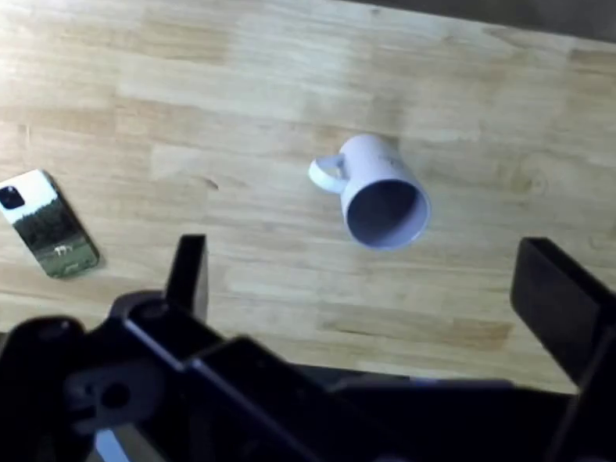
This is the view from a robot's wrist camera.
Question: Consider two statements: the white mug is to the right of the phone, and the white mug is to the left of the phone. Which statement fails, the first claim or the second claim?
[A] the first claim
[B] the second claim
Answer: B

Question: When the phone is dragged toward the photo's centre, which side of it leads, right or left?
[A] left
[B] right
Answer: B

